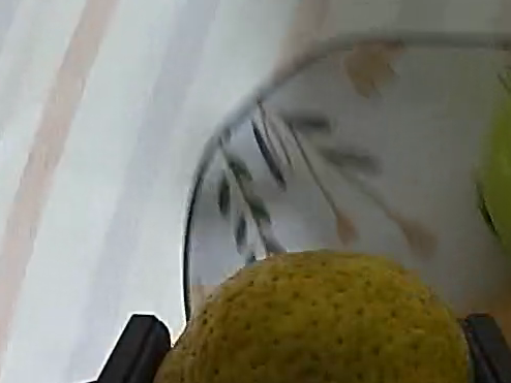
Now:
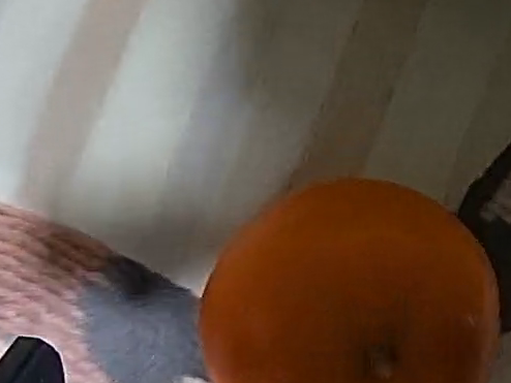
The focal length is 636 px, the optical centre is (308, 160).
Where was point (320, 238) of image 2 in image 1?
out of view
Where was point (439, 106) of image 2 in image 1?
out of view
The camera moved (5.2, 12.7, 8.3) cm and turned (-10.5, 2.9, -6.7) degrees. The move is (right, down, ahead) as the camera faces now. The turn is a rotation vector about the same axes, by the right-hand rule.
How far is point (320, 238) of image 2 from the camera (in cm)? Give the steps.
Match in image 1: out of view, so can't triangulate
Estimated depth ≈ 11.6 cm
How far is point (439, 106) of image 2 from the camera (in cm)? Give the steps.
Match in image 1: out of view, so can't triangulate
Estimated depth ≈ 15.9 cm
